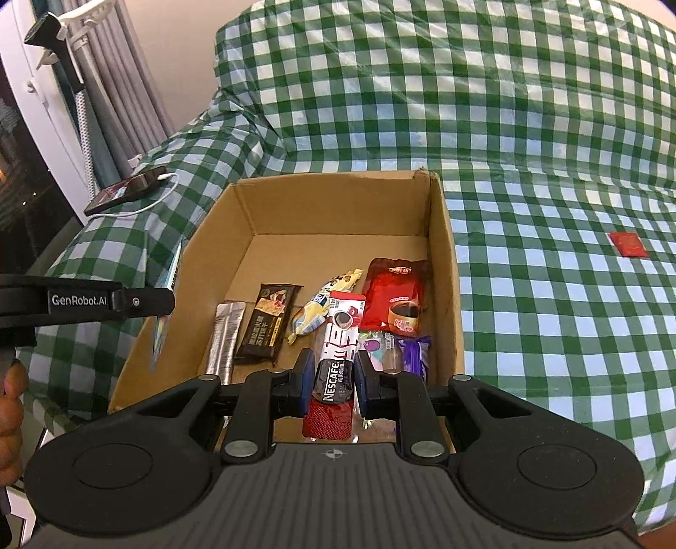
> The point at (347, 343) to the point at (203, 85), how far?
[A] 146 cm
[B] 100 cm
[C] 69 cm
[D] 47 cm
B
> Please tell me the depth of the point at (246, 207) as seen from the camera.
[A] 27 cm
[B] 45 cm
B
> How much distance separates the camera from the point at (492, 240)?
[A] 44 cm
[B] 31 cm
A
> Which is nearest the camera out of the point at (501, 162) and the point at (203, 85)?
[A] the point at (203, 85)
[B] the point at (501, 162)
B
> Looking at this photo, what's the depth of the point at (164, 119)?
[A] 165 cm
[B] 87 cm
B
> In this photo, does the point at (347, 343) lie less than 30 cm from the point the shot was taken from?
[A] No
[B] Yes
B
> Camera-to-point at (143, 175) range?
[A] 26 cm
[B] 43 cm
B
